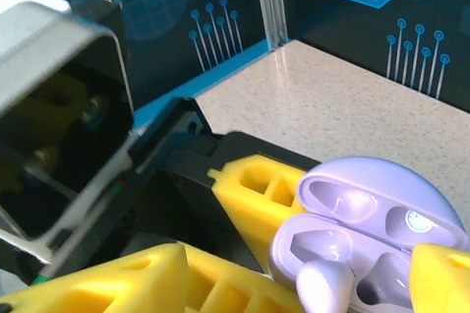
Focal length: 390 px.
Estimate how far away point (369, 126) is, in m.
0.681
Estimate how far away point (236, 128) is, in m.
0.710
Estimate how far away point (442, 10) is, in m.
0.625
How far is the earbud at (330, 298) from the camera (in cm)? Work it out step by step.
Actual span ≈ 1.1 cm
Opposite edges: (299, 298), (349, 298)
Span in pixels = 349 - 299 = 50 px
Distance from the camera = focal length · actual span / span in pixels = 390 · 1.1 / 50 = 8.6 cm
